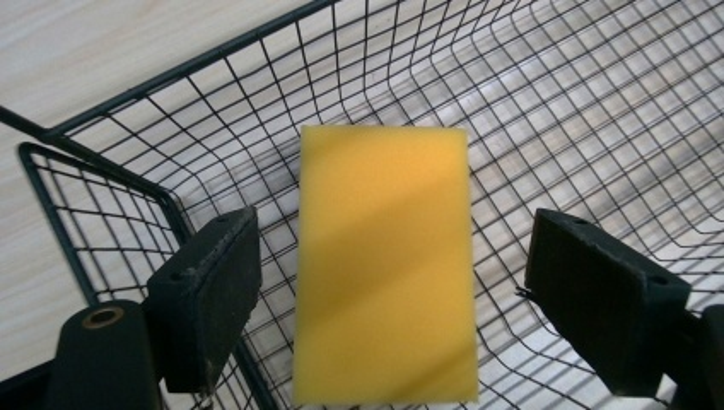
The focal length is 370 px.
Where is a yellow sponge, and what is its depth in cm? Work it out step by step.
Pixel: (385, 335)
Endpoints: (299, 265), (470, 265)
Span in the image = 470 - 299 = 171 px
Actual span: about 6.6 cm
Depth = focal length * actual span / span in the image = 370 * 6.6 / 171 = 14.3 cm
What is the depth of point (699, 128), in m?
0.193
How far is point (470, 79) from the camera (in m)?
0.194
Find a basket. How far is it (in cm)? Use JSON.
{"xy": [576, 82], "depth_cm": 19.5}
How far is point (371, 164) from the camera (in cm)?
14.9
